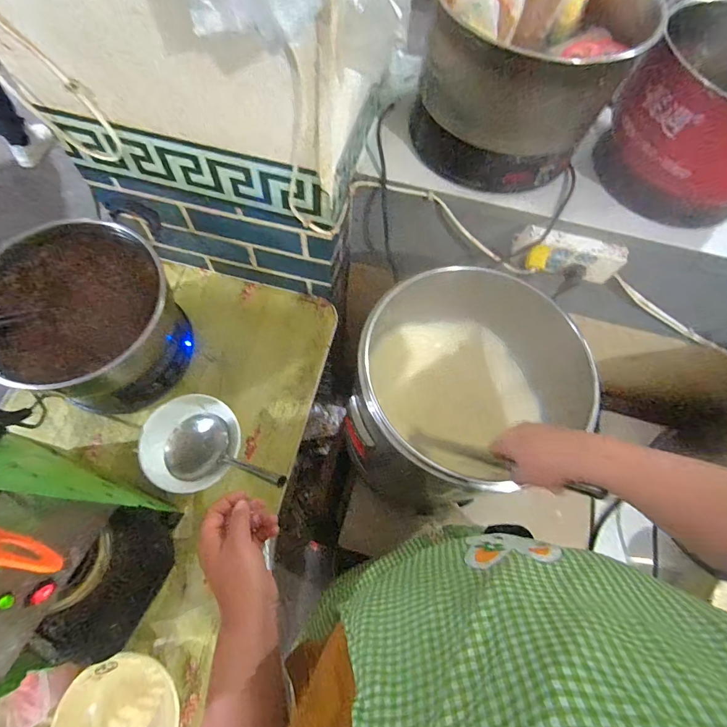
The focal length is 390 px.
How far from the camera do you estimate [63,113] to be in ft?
1.775

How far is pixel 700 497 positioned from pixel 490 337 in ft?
1.616

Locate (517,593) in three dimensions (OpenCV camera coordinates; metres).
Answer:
(0.097, 0.147, 0.254)

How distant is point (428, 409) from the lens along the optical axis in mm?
861

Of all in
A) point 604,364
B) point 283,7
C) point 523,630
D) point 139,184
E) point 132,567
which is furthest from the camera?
point 604,364

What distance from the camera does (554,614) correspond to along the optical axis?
0.234 meters

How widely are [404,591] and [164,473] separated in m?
0.498

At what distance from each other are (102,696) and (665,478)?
76.6 cm

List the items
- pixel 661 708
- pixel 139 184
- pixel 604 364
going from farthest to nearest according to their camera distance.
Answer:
pixel 604 364
pixel 139 184
pixel 661 708

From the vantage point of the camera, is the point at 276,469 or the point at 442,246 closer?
the point at 276,469

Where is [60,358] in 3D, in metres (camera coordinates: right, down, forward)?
(-0.439, -0.007, 0.545)

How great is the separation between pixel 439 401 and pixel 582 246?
15.55 inches

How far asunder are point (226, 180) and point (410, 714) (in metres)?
0.647

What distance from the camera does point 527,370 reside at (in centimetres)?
79.9

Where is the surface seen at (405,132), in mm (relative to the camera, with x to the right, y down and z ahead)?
(76, -431, 730)

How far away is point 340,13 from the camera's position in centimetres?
37.5

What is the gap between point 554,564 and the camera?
0.296 metres

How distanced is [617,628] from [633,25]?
756 millimetres

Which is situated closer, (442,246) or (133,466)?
(133,466)

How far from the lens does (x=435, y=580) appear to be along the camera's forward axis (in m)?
0.310

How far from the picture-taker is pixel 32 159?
1.849 m

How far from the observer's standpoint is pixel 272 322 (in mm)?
805
